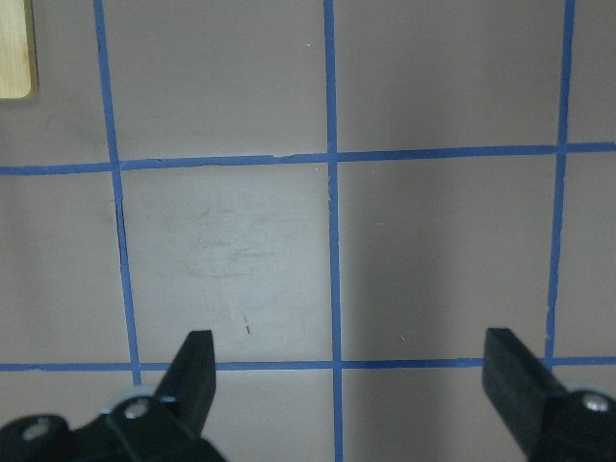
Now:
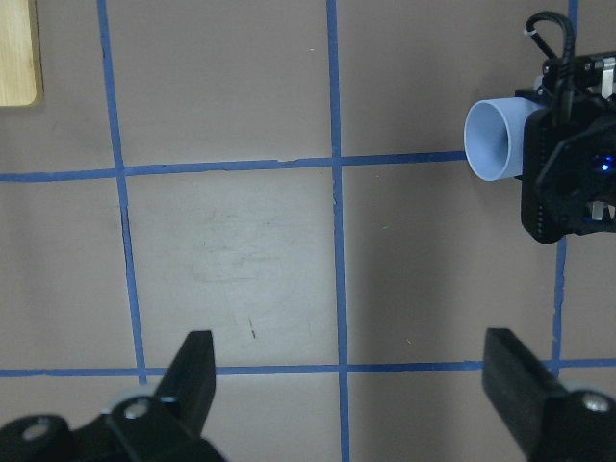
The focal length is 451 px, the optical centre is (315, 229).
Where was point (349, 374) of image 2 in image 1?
[343, 371]
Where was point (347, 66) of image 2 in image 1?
[344, 62]
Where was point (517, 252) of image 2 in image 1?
[511, 250]
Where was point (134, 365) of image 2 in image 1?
[128, 360]
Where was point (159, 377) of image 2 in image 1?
[154, 374]
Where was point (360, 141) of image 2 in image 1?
[356, 137]
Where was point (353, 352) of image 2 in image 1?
[347, 348]
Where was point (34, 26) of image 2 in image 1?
[29, 18]
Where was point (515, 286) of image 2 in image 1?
[509, 283]
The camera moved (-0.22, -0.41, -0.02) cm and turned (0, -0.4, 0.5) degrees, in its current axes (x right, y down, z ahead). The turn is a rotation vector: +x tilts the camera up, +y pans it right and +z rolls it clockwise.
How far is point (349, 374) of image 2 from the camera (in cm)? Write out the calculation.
In image 1: (343, 371)
Lens distortion: small
Without the rotation = (343, 371) rotated by (0, 0.4, -0.5) degrees = (347, 371)
Disparity in y = 371 − 374 = -3 px, too small to triangulate
Estimated depth ≈ 52.0 cm
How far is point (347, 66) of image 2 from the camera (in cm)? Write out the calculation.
In image 1: (344, 62)
Lens distortion: small
Without the rotation = (344, 62) rotated by (0, 0.4, -0.5) degrees = (346, 62)
Disparity in y = 62 − 66 = -4 px, too small to triangulate
Estimated depth ≈ 46.2 cm
